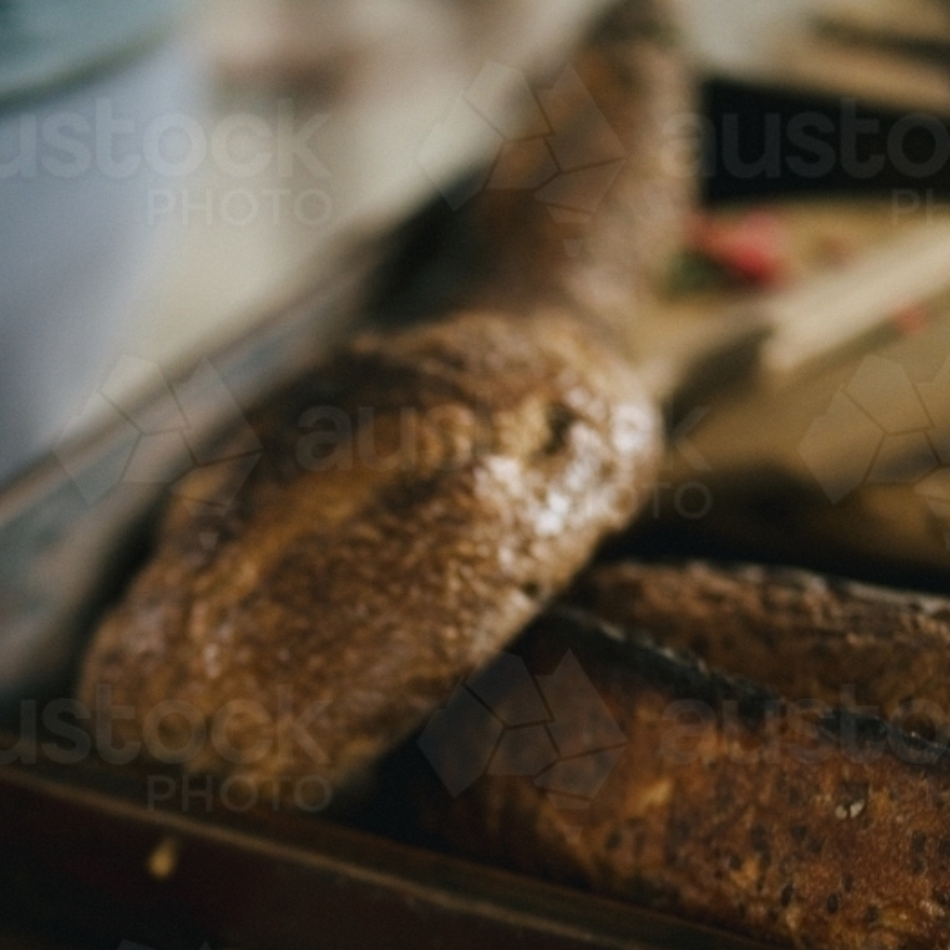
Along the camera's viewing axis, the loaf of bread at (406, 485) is 0.695 metres out.
